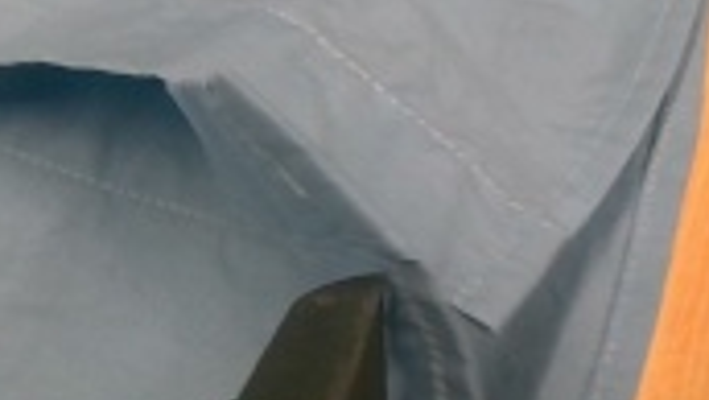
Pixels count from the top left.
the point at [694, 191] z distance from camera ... 0.15 metres
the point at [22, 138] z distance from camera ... 0.15 metres
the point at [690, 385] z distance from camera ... 0.13 metres
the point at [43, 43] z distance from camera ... 0.14 metres
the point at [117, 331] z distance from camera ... 0.13 metres
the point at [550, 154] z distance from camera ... 0.14 metres
